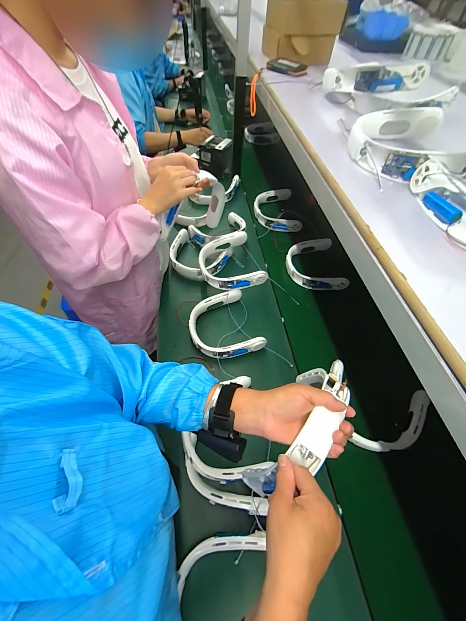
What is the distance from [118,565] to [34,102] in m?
0.566

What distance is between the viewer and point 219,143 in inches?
48.65

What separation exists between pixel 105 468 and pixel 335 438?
0.873 feet

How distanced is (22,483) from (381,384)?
0.809 meters

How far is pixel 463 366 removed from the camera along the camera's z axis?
256 mm

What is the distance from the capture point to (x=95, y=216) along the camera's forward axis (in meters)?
0.478

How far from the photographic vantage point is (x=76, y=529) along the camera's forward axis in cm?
18.8

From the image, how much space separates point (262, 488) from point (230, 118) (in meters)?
2.223

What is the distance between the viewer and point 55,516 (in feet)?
0.598

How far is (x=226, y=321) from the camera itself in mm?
845

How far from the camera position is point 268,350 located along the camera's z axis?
795mm

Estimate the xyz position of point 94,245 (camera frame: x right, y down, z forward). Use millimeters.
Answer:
(-264, -124, 488)

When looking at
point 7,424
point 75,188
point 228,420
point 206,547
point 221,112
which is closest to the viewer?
point 7,424

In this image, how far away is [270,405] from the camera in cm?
34.0

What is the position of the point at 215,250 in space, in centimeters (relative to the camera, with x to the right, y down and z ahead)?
(-6.5, -22.0, 94.7)

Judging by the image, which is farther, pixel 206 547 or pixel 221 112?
pixel 221 112

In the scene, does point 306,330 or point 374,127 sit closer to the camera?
point 374,127

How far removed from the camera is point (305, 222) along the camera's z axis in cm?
108.4

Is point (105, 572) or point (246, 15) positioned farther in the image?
point (246, 15)

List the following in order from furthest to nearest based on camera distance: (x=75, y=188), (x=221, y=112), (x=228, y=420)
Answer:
1. (x=221, y=112)
2. (x=75, y=188)
3. (x=228, y=420)

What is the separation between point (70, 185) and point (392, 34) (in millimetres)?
1271

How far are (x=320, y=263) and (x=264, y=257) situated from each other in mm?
224

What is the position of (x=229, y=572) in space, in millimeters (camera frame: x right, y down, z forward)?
(-8, 607, 592)
